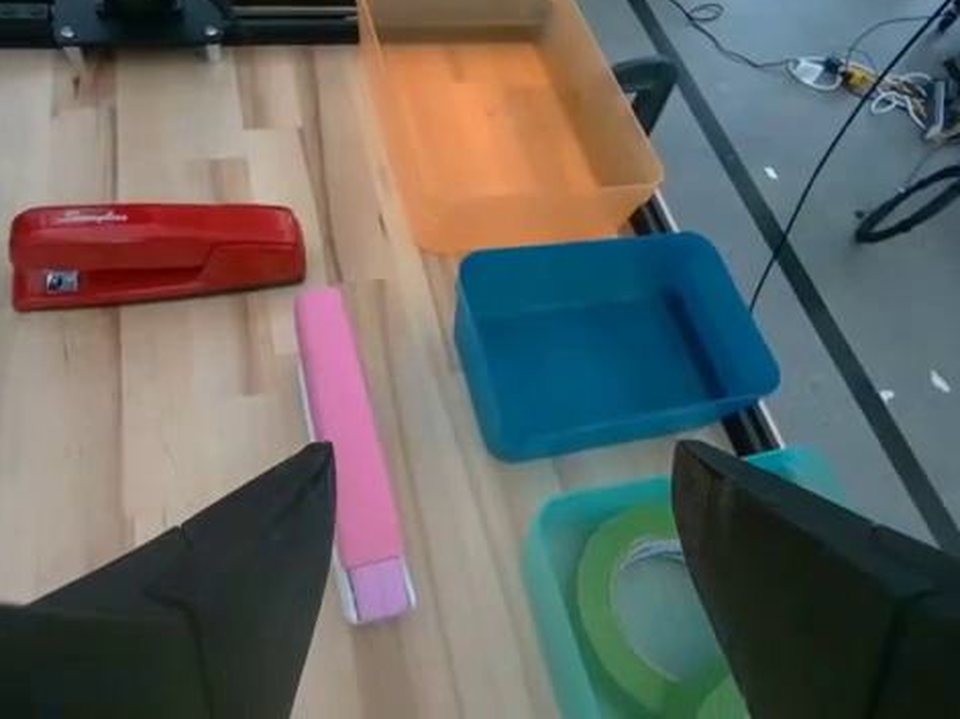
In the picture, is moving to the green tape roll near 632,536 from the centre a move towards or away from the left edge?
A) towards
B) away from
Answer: B
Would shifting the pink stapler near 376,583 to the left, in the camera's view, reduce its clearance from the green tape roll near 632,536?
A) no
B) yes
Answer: A
